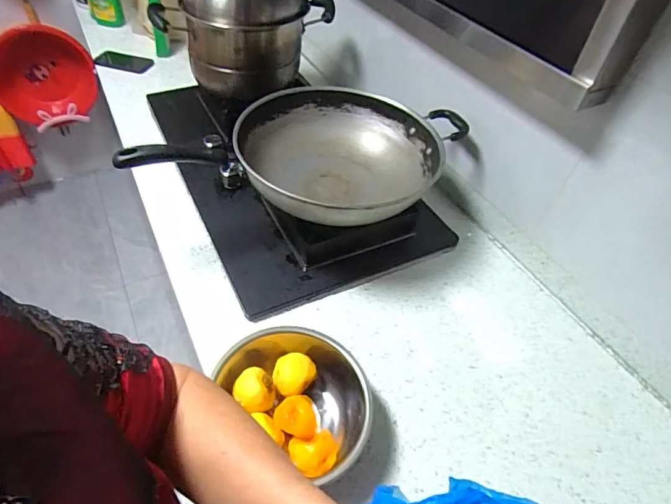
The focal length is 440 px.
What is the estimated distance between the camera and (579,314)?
76.8 centimetres

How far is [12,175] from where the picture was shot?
1721 mm

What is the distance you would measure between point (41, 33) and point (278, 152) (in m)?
1.430

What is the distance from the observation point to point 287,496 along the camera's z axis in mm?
285

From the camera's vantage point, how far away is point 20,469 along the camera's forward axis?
7.23 inches

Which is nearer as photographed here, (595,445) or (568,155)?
(595,445)

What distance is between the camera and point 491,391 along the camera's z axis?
26.63 inches

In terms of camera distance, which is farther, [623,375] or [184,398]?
[623,375]

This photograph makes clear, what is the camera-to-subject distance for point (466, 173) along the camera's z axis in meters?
0.883

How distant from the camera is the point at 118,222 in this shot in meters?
1.970

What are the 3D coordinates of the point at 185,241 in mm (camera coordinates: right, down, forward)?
(-284, -21, 804)

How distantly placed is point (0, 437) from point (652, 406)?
79.0 centimetres

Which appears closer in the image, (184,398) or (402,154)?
(184,398)

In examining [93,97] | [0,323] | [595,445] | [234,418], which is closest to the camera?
[0,323]

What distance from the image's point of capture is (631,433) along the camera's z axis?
25.69 inches

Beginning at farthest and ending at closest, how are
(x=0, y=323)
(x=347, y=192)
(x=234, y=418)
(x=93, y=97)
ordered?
1. (x=93, y=97)
2. (x=347, y=192)
3. (x=234, y=418)
4. (x=0, y=323)

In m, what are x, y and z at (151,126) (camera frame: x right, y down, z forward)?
(-0.483, -0.328, 1.107)

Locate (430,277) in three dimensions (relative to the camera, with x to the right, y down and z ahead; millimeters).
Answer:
(165, 43, 809)

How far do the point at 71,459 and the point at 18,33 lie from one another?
6.623ft

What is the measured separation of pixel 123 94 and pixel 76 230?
3.024ft

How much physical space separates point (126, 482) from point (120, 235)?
193.1 centimetres

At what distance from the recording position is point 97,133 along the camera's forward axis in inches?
76.80

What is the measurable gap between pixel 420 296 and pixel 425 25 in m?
0.529
